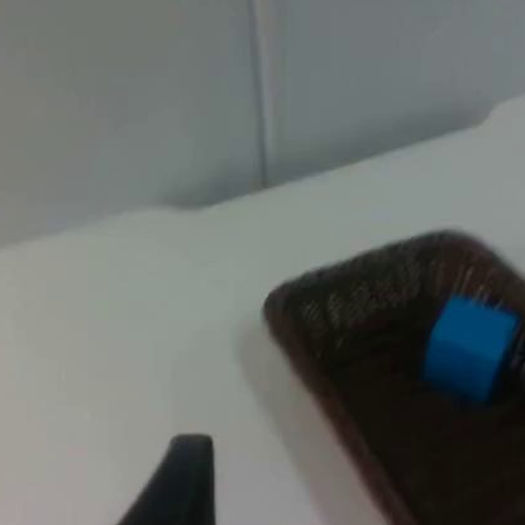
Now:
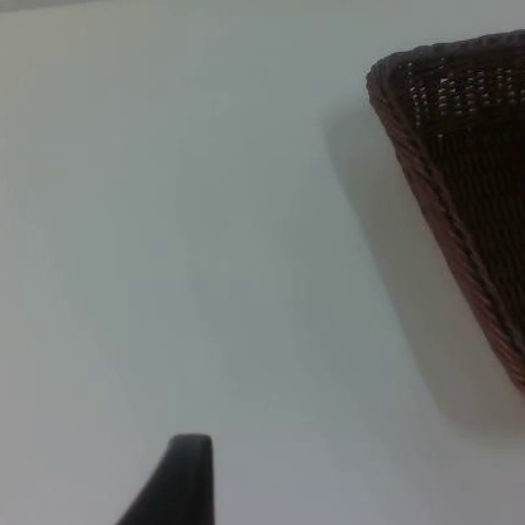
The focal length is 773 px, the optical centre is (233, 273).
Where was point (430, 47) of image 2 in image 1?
[314, 273]
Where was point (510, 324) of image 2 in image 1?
out of view
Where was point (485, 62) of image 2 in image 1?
[365, 276]
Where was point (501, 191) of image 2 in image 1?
[400, 394]
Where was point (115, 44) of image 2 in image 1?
[29, 288]
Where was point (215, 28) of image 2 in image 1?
[121, 256]
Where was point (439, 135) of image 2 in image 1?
[338, 344]
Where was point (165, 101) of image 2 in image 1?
[83, 342]
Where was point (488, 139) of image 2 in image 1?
[382, 341]
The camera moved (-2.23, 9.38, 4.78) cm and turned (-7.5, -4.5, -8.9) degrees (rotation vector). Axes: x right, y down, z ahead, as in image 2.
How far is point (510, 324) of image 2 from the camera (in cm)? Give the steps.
Match in image 1: out of view, so can't triangulate
Depth ≈ 40.4 cm
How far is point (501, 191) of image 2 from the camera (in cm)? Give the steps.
Match in image 1: (400, 394)
Lens distortion: small
With the camera's turn undone = (400, 394) rotated by (7.5, 4.5, 8.9) degrees = (449, 323)
Shift in y = 323 - 191 = 132 px
Pixels from centre = 323 - 273 = 50 px
Depth = (focal length * move down - pixels from centre * move ahead) / shift = (773 * 9.38 - 50 * 4.78) / 132 = (7250.74 - 239) / 132 = 7011.74 / 132 = 53.1 cm
